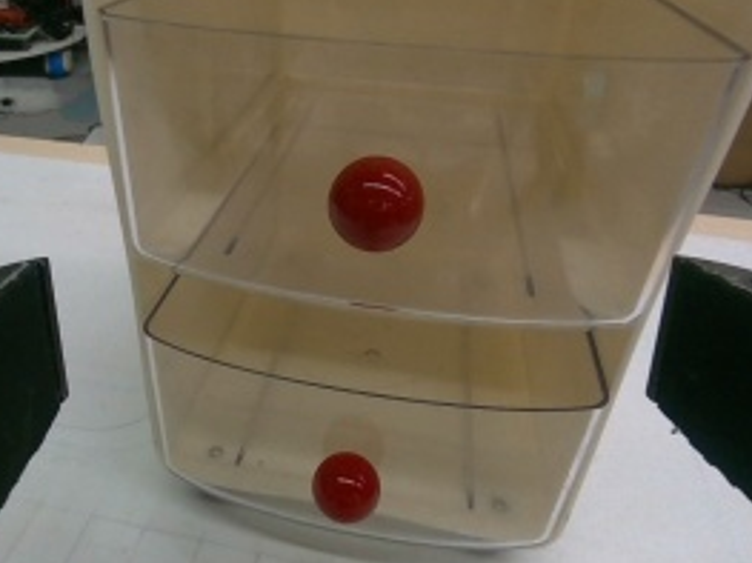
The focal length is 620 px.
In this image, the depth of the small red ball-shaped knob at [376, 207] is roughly 108 millimeters.
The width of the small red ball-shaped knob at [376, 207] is 16 millimeters.
